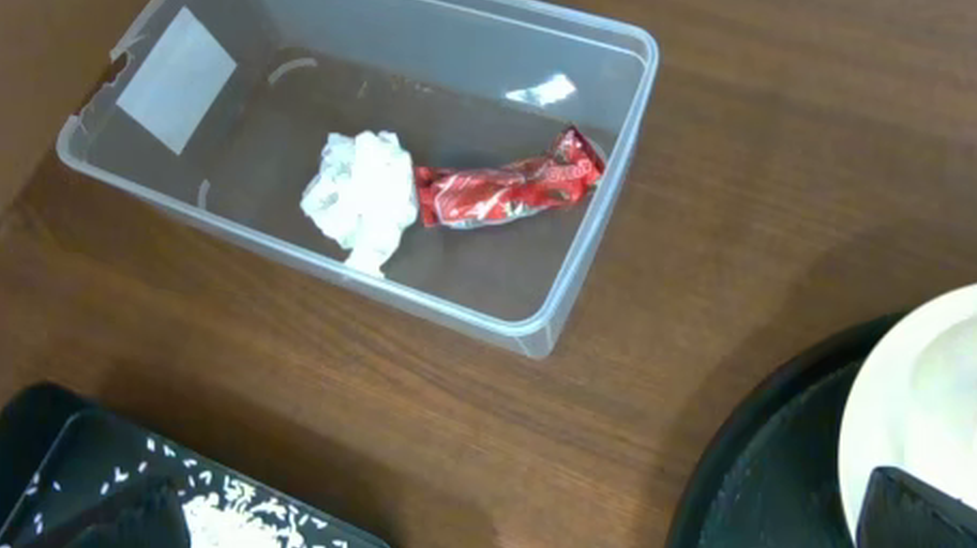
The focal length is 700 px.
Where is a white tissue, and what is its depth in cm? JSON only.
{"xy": [358, 204], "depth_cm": 43.3}
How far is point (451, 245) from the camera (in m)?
0.450
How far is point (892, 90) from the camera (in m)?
0.458
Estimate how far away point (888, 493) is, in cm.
8.9
